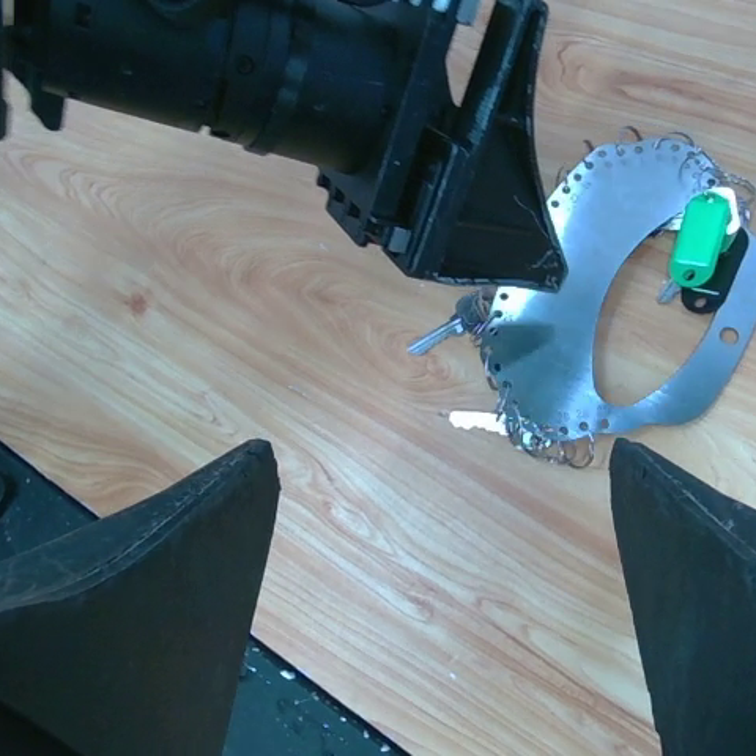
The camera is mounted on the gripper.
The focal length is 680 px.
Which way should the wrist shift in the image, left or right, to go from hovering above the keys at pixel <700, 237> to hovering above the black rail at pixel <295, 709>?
left
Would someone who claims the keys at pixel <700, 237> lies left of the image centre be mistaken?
yes
